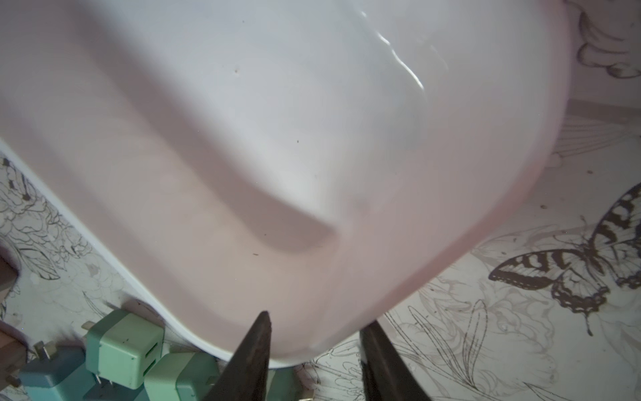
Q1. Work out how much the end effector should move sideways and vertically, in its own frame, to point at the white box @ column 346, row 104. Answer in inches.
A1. right 0.6, up 2.9

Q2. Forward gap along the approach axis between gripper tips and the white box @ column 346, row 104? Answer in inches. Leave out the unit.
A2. 2.9

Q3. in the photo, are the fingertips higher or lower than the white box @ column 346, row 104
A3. lower

